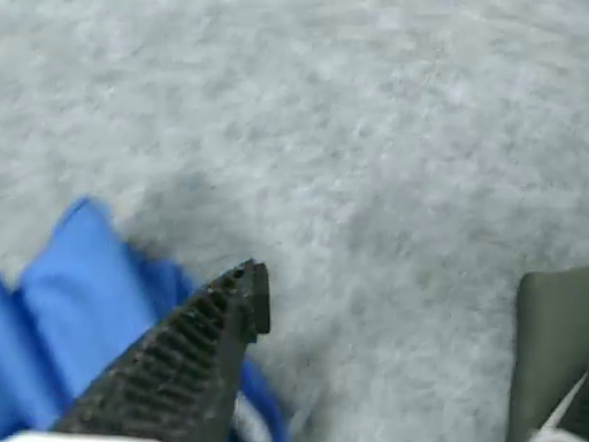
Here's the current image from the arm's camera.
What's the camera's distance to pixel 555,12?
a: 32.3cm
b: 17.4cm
b
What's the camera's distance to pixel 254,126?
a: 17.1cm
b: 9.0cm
a
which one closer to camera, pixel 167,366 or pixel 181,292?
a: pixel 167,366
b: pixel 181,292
a
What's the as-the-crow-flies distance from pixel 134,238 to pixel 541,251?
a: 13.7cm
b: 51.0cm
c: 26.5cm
a
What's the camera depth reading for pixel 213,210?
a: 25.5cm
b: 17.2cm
b
